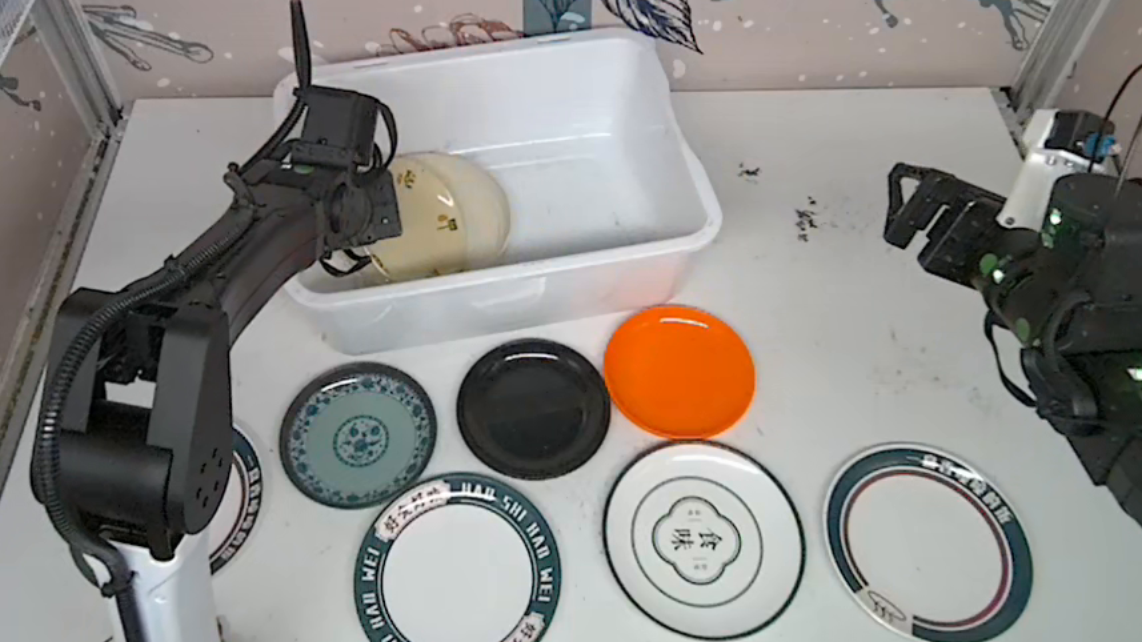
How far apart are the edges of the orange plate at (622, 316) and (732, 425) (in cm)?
15.5
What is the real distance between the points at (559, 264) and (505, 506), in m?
0.227
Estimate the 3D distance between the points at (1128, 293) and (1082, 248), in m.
0.036
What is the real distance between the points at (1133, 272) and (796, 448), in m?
0.428
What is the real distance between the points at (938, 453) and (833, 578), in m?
0.167
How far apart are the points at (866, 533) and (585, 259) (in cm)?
35.4
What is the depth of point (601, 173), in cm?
117.5
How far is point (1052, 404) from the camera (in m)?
0.573
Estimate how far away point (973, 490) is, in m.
0.896
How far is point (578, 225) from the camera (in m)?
1.117
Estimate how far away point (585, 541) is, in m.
0.879
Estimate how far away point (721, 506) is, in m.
0.896
